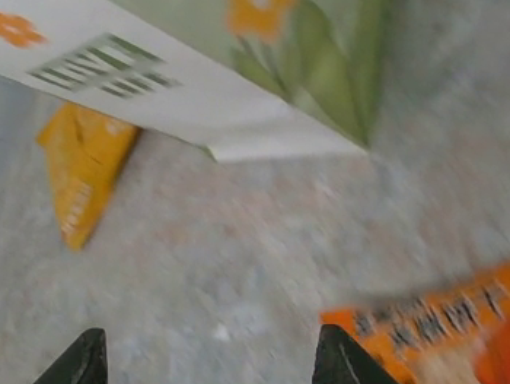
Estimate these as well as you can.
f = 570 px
If you stood in front of the camera looking at it, would the yellow packet at pixel (83, 167) be on your right?
yes

Suppose the yellow packet at pixel (83, 167) stays put and the orange packet at pixel (501, 361) gets nudged away from it. Seen from the camera, does the orange packet at pixel (501, 361) slide right or left?
right

Using a heat-style depth colormap where near is light and far is dark, would the orange packet at pixel (501, 361) or the yellow packet at pixel (83, 167) be the lighter patch? Answer the yellow packet at pixel (83, 167) or the orange packet at pixel (501, 361).
the orange packet

If the photo is revealed on screen with an upward wipe, which of the orange packet at pixel (501, 361) or the yellow packet at pixel (83, 167) shows up first?
the orange packet

Towing the yellow packet at pixel (83, 167) and the orange packet at pixel (501, 361) away from the lens together, is the orange packet at pixel (501, 361) the trailing one?
yes

